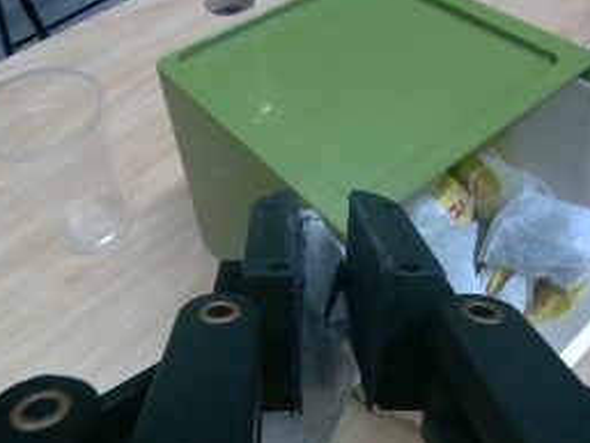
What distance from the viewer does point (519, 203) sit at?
9.06 inches

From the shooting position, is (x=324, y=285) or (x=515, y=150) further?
(x=515, y=150)

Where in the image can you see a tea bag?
(311,382)

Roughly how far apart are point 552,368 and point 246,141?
134mm

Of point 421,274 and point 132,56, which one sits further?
point 132,56

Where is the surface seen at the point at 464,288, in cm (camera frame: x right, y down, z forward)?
(7.2, 2.8, 21.6)

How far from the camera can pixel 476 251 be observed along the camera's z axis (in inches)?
9.65

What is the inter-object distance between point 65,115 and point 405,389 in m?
0.261

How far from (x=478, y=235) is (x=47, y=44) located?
16.12 inches

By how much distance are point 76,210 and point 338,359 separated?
205 mm

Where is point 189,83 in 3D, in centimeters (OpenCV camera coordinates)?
(-4.3, -5.5, 19.8)

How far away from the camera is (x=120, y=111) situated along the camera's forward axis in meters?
0.384

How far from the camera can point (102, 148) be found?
251 mm

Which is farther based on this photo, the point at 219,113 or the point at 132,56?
the point at 132,56

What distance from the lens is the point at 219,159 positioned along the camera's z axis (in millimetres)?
205

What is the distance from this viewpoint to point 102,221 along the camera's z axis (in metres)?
0.283

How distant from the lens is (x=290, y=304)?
7.9 centimetres

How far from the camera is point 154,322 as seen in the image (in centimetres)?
27.4

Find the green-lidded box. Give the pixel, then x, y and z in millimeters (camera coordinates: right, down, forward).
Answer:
(363, 81), at (27, -56, 201)
